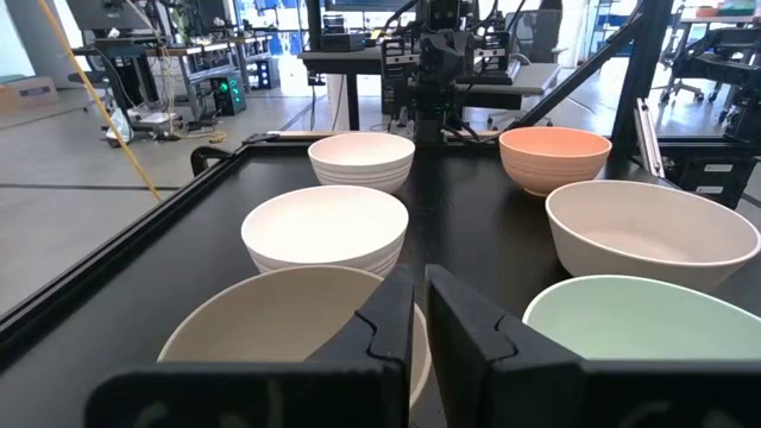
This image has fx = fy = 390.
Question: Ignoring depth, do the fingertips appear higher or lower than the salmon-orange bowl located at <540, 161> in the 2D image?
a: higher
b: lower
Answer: b

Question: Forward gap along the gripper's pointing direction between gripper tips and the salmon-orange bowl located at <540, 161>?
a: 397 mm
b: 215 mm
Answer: a

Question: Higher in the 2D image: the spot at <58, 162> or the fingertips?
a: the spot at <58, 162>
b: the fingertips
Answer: a

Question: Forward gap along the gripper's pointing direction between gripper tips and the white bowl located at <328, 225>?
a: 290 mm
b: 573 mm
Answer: a

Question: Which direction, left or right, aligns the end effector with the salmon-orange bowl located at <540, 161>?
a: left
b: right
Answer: b

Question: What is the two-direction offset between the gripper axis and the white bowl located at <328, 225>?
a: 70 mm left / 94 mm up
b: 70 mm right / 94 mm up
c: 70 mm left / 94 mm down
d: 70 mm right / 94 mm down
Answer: c

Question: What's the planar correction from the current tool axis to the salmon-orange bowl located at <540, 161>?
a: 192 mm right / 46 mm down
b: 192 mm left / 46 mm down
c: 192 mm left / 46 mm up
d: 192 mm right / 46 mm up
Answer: a

